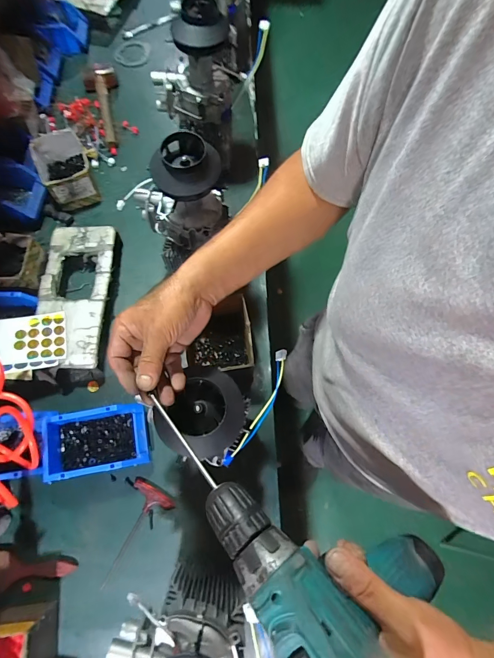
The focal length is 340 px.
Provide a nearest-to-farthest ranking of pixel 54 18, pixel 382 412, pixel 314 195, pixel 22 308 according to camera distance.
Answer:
pixel 382 412 → pixel 314 195 → pixel 22 308 → pixel 54 18

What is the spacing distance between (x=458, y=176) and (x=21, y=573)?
835mm

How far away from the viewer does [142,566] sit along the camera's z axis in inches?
22.98

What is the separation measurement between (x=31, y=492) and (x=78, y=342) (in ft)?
1.02

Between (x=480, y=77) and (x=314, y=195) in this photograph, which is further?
(x=314, y=195)

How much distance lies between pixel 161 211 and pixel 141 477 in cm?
50.9

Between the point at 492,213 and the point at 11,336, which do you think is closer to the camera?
the point at 492,213

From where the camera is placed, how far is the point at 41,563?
0.58 m

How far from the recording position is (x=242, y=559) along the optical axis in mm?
235

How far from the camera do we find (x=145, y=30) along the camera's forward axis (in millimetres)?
1113

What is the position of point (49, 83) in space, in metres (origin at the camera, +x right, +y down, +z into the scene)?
(-0.586, -0.722, 0.988)

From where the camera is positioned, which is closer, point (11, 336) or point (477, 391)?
point (477, 391)

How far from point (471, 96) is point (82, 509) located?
30.43 inches

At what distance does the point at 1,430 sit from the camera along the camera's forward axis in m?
0.65

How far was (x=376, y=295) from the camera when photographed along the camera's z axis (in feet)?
0.82

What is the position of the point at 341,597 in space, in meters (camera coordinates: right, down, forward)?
(0.064, 0.184, 0.227)

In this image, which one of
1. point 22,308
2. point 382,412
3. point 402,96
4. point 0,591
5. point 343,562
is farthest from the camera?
point 22,308

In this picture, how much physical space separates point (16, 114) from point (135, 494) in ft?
3.10

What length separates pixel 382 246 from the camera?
0.796 feet

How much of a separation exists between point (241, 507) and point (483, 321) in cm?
20.5

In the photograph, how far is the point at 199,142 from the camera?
1.665 ft

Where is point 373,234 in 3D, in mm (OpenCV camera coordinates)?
(89, -66, 250)

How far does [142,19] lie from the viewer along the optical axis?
1129 mm
